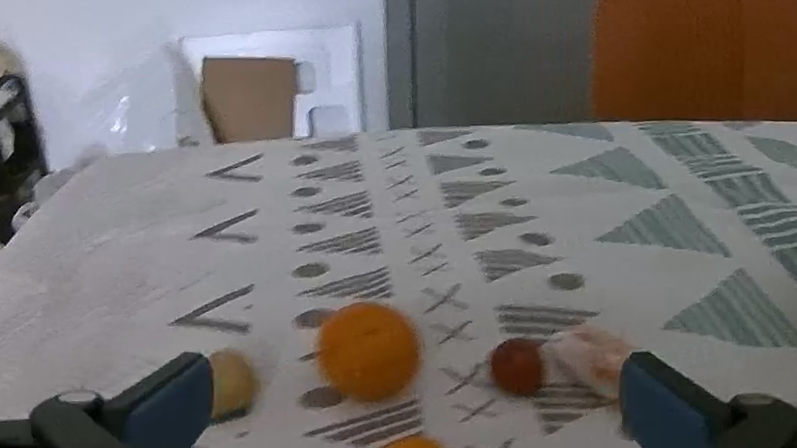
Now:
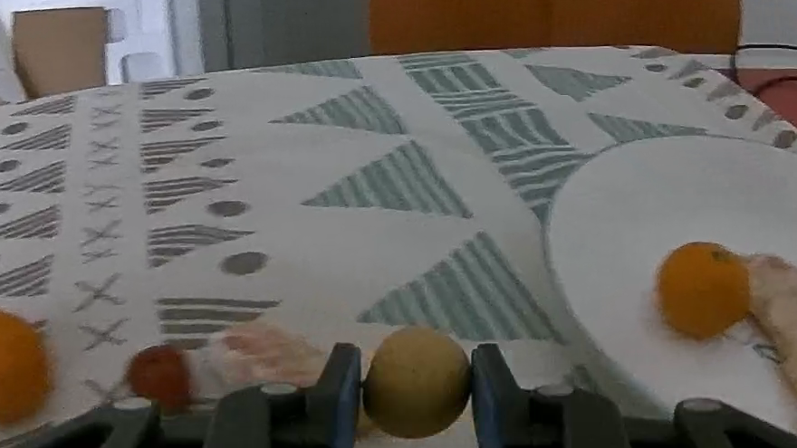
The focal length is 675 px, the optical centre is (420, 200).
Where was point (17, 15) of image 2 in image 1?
[207, 61]
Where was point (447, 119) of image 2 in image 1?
[694, 178]
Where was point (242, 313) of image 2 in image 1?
[570, 319]
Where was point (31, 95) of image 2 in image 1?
[219, 137]
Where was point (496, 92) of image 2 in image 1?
[727, 158]
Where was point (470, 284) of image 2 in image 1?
[739, 306]
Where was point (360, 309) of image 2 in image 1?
[664, 320]
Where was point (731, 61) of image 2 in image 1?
out of view
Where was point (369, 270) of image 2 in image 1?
[663, 292]
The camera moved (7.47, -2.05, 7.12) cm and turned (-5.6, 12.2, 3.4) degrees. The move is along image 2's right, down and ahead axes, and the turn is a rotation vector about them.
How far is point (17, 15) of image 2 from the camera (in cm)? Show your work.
Same point in image 1: (207, 61)
Lens distortion: too large to triangulate
Depth by eye ≈ 135.0 cm
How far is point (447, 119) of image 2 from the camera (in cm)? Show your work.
Same point in image 1: (694, 178)
Lens distortion: too large to triangulate
Depth by eye ≈ 39.1 cm
